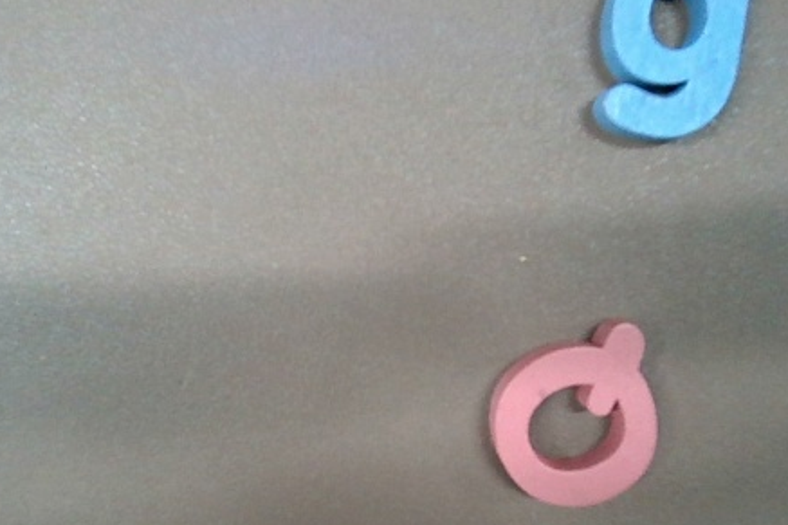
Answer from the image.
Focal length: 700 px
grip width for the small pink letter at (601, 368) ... 3.2 centimeters
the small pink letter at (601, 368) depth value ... 13.5 centimeters
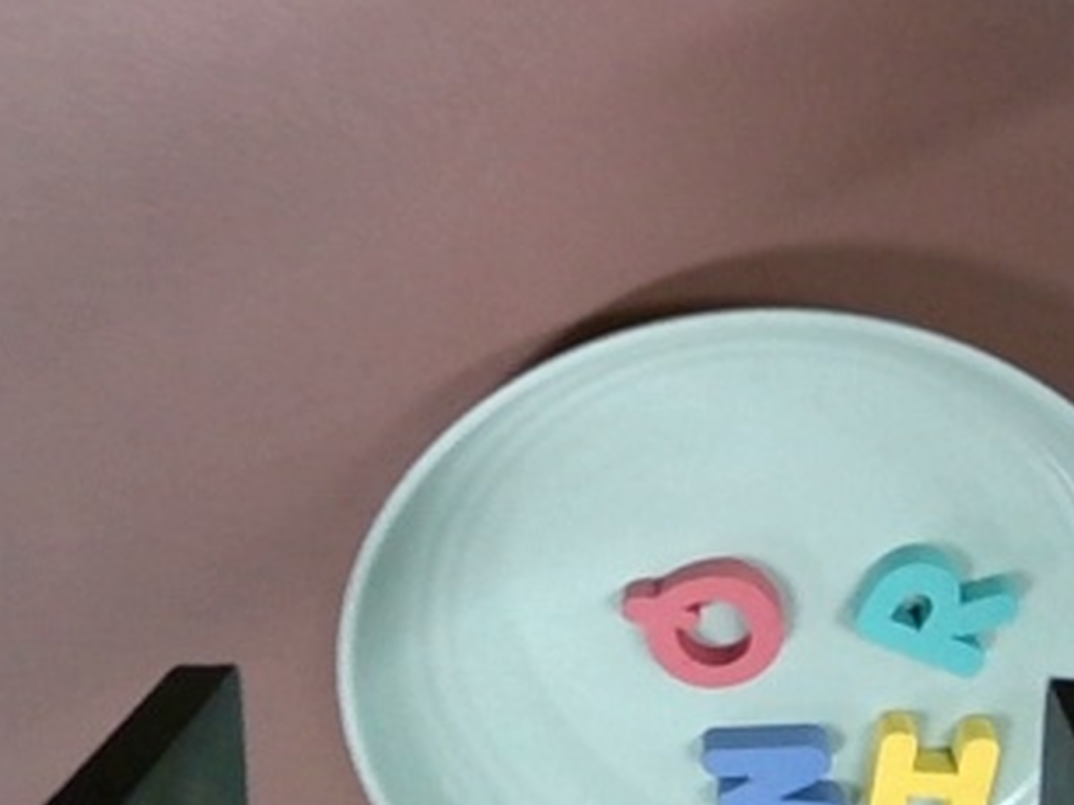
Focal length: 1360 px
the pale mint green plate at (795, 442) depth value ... 30.9 centimeters
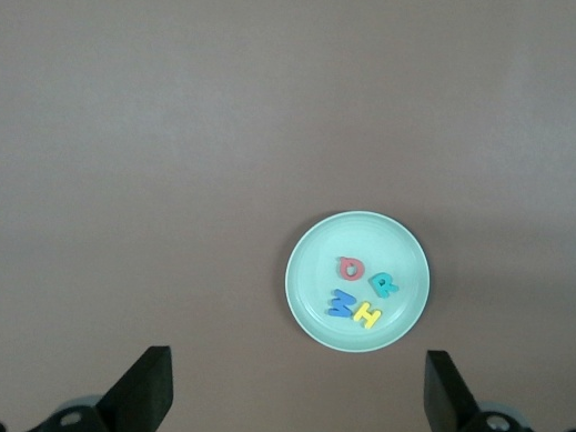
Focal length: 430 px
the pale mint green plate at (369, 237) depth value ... 60.9 centimeters
